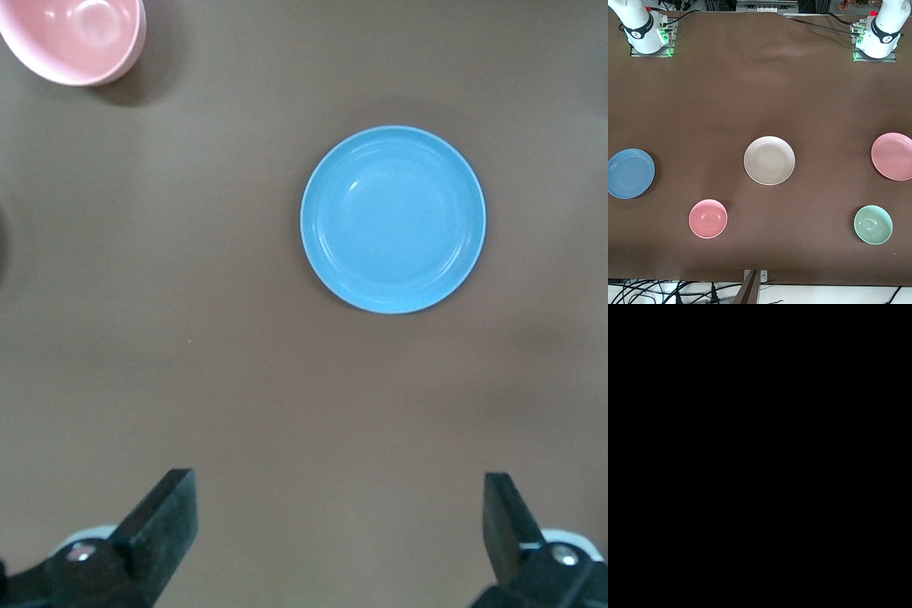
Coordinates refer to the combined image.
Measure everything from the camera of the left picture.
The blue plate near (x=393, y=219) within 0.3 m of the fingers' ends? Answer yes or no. no
